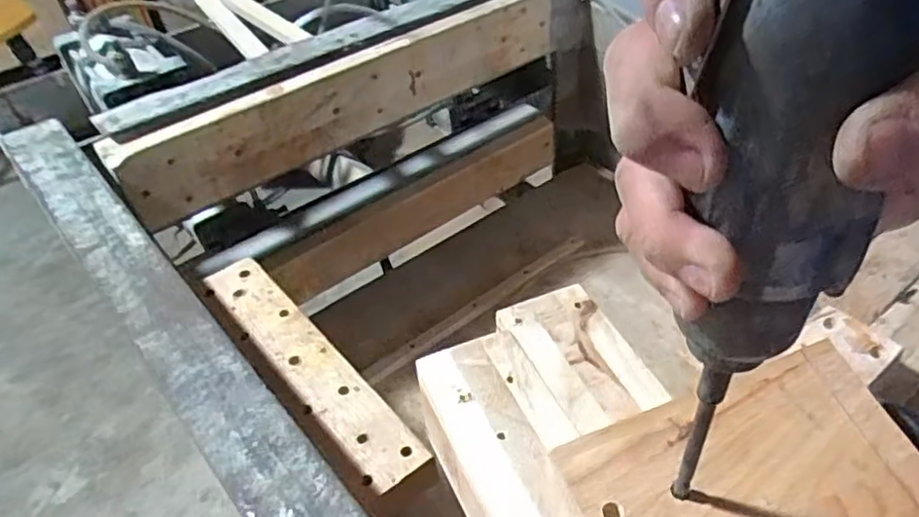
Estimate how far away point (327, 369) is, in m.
0.581
